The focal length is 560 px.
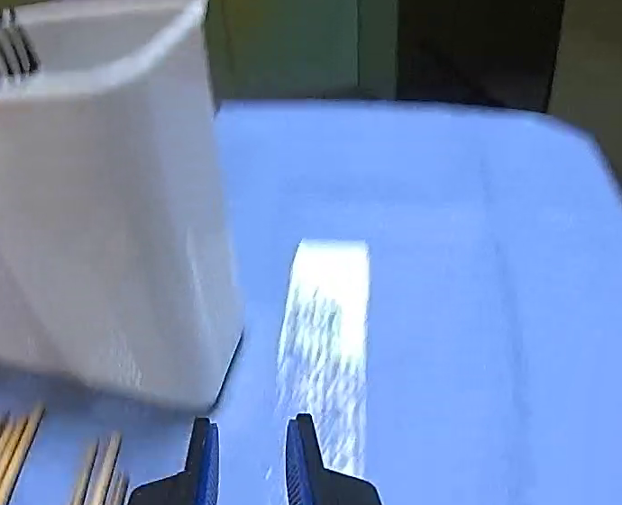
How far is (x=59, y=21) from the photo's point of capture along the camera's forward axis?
17.1cm

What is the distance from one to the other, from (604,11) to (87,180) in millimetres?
757

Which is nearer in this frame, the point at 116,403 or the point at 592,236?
the point at 116,403

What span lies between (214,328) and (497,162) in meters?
0.232

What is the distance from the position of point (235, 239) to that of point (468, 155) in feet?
0.552

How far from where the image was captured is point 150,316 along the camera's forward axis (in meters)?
0.189

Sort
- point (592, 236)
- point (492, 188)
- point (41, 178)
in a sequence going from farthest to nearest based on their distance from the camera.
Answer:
point (492, 188) → point (592, 236) → point (41, 178)

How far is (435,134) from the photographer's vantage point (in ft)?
1.247

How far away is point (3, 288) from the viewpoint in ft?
0.650

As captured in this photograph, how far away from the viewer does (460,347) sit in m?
0.249

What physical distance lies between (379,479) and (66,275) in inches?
5.56

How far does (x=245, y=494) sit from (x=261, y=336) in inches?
3.12

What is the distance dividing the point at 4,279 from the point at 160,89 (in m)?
0.107

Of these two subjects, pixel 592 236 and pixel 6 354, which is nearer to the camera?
pixel 6 354

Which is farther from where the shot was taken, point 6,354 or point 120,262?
point 6,354

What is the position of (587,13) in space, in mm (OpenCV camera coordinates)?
(406, -350, 680)

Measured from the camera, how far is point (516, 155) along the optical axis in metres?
0.362

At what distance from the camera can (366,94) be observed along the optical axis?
1.737 meters

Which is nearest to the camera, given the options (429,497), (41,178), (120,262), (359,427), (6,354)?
(41,178)

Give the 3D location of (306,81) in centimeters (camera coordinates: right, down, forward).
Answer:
(-0.7, -54.8, 172.2)

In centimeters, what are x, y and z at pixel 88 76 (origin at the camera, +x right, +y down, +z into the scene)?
(-5.4, -4.5, 12.6)

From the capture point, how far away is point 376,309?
0.267 metres

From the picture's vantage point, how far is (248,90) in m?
1.687
